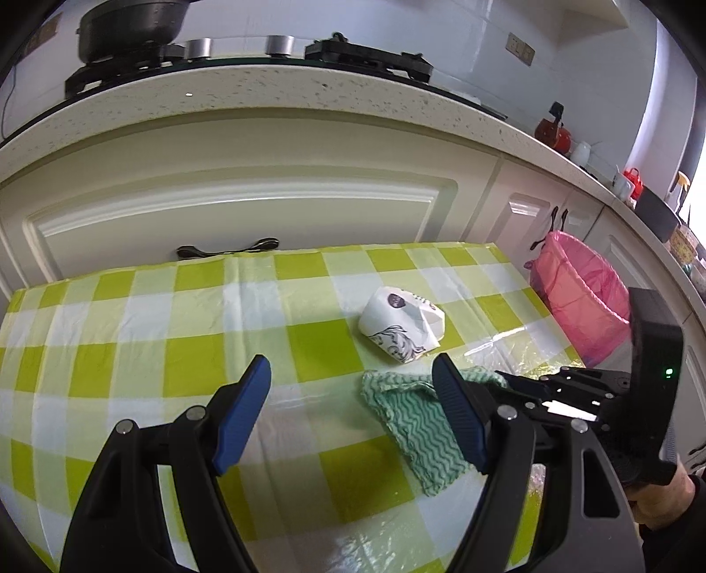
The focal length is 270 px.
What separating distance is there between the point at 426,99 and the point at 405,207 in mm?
157

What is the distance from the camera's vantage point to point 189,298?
0.23 m

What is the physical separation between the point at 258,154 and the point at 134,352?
0.22m

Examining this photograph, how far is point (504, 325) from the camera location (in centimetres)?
29.3

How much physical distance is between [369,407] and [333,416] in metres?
0.03

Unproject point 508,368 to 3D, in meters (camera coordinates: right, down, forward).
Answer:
(0.167, 0.084, 0.248)

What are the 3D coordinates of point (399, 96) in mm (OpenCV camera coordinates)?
(45, -182, 205)

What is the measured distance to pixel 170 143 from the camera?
186 millimetres

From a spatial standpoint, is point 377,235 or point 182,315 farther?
point 377,235

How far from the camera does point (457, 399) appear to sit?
9.1 cm

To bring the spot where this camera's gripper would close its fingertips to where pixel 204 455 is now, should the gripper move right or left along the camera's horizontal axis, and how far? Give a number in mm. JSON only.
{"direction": "left", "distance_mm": 42}

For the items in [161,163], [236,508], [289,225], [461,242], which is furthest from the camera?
[461,242]

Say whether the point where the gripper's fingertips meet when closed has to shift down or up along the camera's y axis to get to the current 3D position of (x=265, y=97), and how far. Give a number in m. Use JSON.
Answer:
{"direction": "up", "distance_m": 0.193}

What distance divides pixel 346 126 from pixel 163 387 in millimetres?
290

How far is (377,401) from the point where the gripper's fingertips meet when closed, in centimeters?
7.7

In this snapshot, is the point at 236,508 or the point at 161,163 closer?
the point at 236,508

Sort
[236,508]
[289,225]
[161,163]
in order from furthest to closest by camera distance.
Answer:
[289,225], [161,163], [236,508]

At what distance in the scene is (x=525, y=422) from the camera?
0.218 feet

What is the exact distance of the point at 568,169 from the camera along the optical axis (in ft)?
1.11

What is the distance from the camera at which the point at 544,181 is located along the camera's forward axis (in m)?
0.39

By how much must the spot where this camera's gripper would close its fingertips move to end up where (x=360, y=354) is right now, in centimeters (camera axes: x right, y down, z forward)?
(0.8, 2.1, 10.2)

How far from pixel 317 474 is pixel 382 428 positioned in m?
0.06

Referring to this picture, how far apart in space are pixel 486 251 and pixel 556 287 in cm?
13.2

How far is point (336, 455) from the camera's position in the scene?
6.62 inches

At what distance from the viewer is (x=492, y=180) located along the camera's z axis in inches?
14.02

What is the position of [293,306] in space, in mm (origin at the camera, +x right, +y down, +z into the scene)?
(-56, 15, 255)
